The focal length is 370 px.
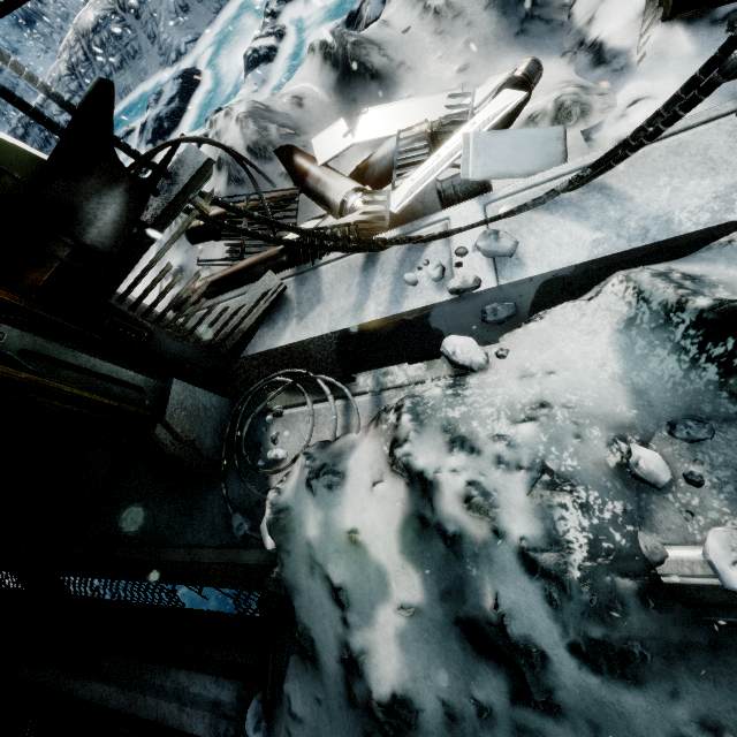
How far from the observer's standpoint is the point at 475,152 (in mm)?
2027

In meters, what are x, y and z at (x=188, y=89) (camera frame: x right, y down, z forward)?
(-4.10, -6.36, 8.39)

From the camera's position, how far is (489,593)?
3.83 feet

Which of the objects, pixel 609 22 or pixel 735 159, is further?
pixel 609 22

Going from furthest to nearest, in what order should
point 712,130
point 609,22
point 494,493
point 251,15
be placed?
1. point 251,15
2. point 609,22
3. point 712,130
4. point 494,493

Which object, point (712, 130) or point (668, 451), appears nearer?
point (668, 451)

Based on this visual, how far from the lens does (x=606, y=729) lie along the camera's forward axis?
1.13 m

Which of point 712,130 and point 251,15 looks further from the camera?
point 251,15

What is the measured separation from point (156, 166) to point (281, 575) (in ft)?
6.39

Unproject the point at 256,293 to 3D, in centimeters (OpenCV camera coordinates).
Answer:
(-75, -51, 247)

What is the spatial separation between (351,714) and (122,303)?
85.0 inches

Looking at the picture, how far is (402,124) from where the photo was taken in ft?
8.87

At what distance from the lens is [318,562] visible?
5.05ft

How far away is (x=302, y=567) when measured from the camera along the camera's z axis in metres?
1.57

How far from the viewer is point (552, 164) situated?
192cm

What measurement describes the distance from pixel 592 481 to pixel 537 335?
59 cm

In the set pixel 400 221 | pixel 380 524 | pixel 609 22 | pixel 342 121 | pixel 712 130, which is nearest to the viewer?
pixel 380 524

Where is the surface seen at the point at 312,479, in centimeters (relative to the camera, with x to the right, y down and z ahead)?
(-24, 48, 161)

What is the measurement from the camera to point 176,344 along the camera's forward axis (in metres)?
2.13

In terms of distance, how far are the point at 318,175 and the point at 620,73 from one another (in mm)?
2026

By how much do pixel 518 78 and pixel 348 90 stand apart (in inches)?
78.4

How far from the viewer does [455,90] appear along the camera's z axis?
2.78 metres

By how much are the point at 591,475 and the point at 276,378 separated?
1616 millimetres
